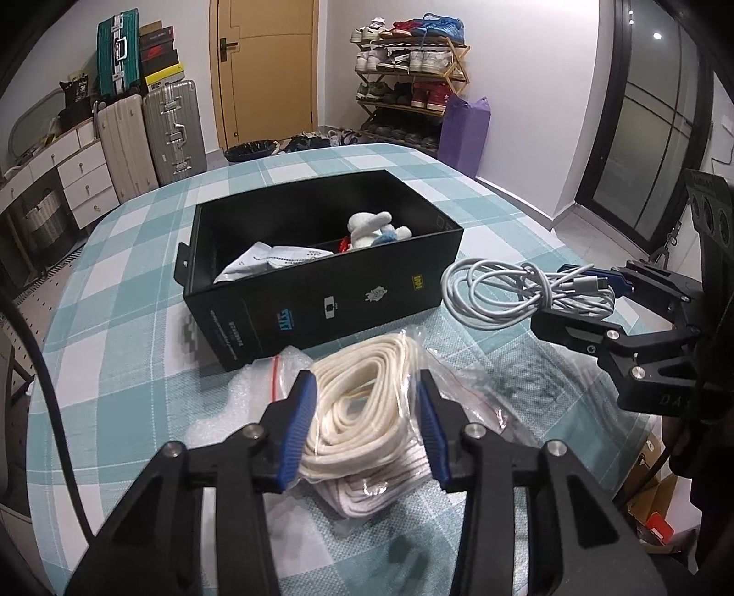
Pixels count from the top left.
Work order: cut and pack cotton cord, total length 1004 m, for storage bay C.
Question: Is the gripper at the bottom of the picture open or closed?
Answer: It is open.

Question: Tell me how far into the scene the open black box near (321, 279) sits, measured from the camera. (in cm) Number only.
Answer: 16

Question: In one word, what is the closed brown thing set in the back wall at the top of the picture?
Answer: Door

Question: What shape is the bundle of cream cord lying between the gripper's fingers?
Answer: It is wound into an oval coil.

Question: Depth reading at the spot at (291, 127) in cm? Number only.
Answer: 212

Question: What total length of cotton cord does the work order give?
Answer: 1004 m

